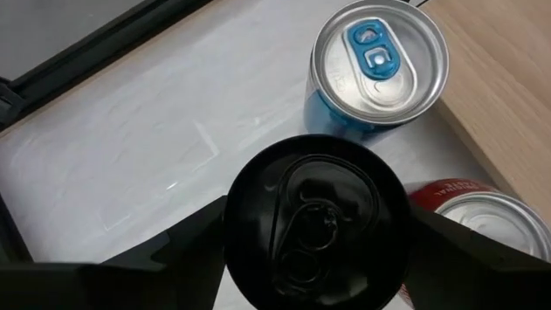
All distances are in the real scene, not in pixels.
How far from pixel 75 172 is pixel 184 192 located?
0.330ft

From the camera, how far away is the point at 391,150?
0.23m

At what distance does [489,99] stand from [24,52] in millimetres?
389

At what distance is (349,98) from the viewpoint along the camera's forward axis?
0.11 metres

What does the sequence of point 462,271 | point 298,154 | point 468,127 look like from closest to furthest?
point 462,271, point 298,154, point 468,127

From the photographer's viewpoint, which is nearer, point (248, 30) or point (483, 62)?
point (483, 62)

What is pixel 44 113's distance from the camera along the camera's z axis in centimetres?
25.7

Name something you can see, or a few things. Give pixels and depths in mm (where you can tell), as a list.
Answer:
- blue can (379, 62): 107 mm
- black-topped can (315, 226): 84 mm
- red can (481, 215)

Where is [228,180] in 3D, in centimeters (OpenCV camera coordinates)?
(-4.0, 2.1, 23.9)

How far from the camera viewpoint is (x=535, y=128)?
180 mm

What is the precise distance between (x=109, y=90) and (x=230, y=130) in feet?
0.39

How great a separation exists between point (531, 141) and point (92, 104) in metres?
0.34

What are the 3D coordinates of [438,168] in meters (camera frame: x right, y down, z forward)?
(0.135, 0.011, 0.230)

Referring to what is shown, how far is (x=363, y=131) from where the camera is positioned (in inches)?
4.48

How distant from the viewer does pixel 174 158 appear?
0.24 metres

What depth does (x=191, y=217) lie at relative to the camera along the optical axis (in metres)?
0.08

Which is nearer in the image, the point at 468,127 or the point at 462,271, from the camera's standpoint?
the point at 462,271

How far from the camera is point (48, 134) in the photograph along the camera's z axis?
25.4cm
